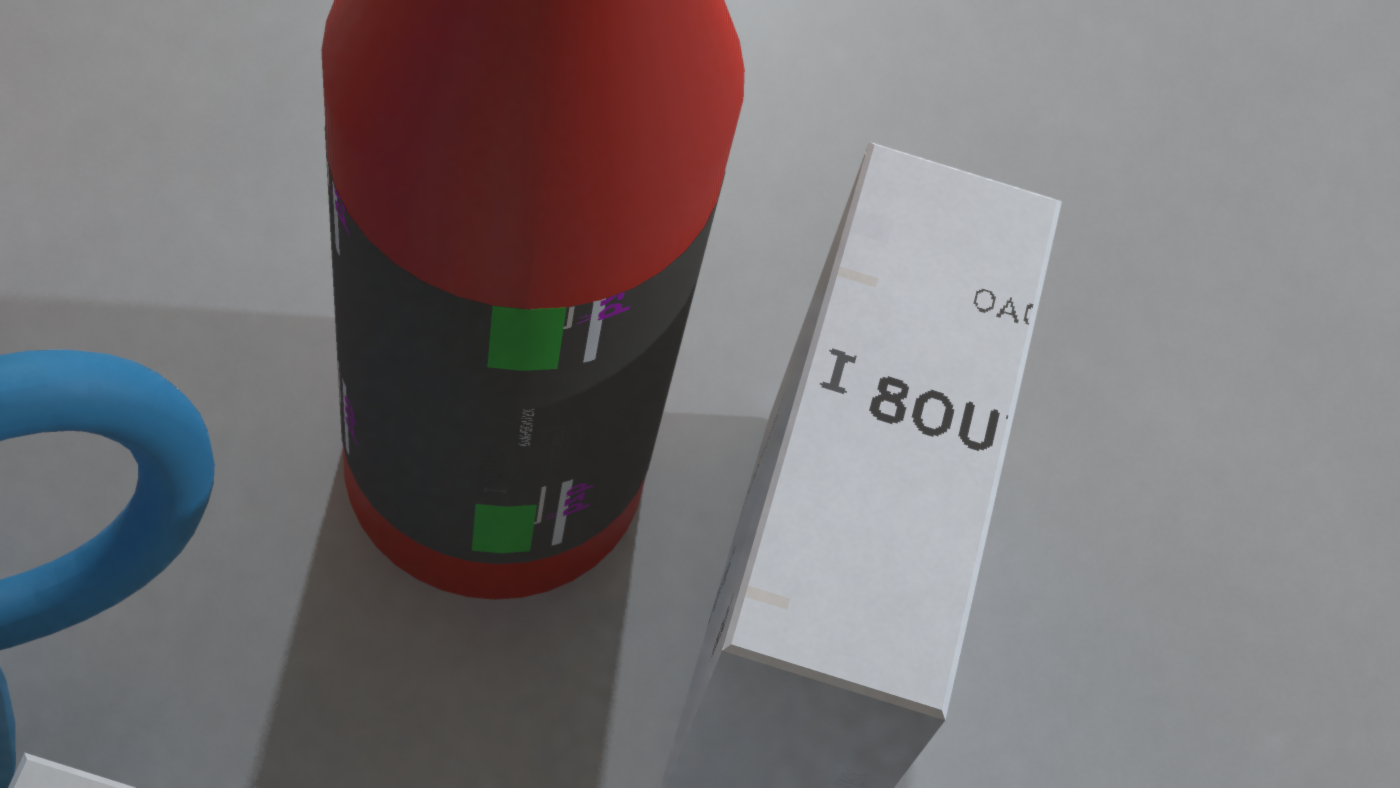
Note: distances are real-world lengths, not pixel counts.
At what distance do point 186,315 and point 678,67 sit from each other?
0.147 metres

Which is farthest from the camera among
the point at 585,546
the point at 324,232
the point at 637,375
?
the point at 324,232

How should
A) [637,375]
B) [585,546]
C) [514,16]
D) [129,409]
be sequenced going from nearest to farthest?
[514,16], [129,409], [637,375], [585,546]

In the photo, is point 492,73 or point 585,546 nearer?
point 492,73

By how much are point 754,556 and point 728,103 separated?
0.176ft

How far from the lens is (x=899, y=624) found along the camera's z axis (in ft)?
0.775

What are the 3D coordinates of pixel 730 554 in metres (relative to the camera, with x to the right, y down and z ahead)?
(0.005, 0.026, 0.317)

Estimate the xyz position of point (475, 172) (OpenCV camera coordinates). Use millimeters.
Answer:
(-25, -24, 219)

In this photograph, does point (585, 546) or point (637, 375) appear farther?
point (585, 546)

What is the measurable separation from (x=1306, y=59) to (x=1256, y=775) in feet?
0.495

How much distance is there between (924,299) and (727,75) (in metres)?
0.045

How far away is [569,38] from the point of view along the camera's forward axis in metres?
0.207

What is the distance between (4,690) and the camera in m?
0.296

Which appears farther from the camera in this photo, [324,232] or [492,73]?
[324,232]

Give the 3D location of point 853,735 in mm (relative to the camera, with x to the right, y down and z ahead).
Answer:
(19, 42, 244)

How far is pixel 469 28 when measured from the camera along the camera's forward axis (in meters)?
0.208

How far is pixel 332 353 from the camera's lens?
33.6 centimetres

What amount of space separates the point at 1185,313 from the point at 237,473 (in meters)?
0.171

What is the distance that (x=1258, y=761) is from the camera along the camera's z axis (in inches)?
12.77

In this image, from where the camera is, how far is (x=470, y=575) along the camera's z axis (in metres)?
0.311

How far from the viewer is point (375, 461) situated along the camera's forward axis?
292 millimetres

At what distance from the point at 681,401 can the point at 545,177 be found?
0.126 m

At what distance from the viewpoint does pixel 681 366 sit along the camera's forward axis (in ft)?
1.129
